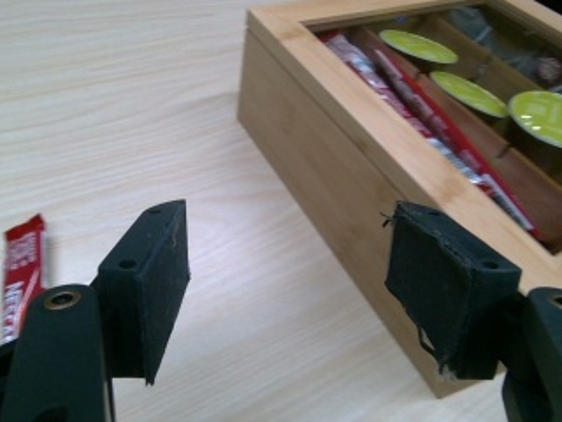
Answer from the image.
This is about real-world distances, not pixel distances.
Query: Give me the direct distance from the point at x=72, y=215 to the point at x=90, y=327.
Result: 19.1 centimeters
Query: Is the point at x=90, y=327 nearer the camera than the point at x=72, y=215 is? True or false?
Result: True
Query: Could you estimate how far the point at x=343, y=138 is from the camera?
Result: 19.5 centimeters
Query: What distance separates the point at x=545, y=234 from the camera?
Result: 19.2 centimeters
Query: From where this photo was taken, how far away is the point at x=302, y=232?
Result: 24.3 centimeters
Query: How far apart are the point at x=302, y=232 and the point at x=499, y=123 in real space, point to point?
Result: 13.1 centimeters
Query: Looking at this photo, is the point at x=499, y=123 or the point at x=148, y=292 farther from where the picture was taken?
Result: The point at x=499, y=123
